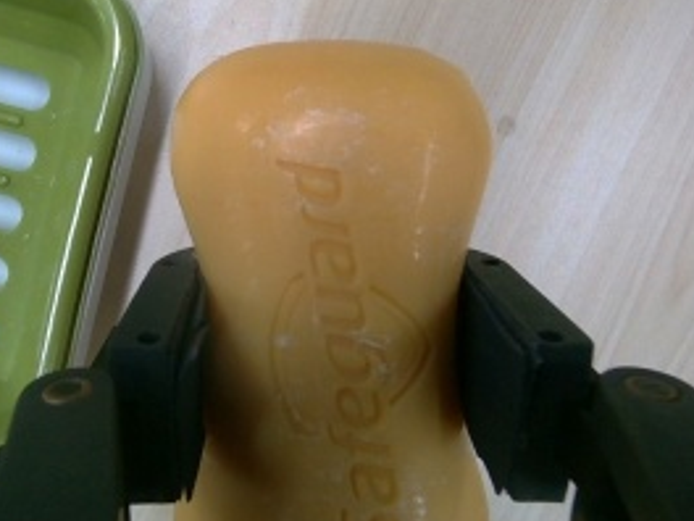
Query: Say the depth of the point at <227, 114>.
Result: 7.4 cm
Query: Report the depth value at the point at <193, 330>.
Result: 7.8 cm
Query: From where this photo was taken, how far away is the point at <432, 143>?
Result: 7.6 cm
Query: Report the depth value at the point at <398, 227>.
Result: 7.6 cm
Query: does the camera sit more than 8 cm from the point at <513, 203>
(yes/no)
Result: yes
